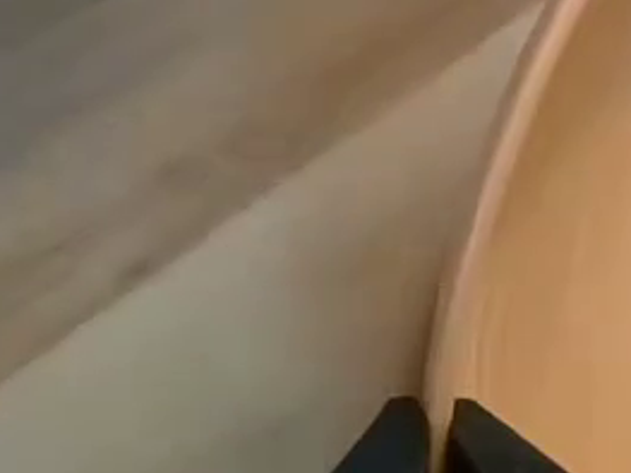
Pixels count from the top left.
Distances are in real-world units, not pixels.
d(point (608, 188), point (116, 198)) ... 7.8 centimeters
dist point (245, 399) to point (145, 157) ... 2.7 centimeters
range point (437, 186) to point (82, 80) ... 4.7 centimeters
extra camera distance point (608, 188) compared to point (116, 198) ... 4.5 centimeters
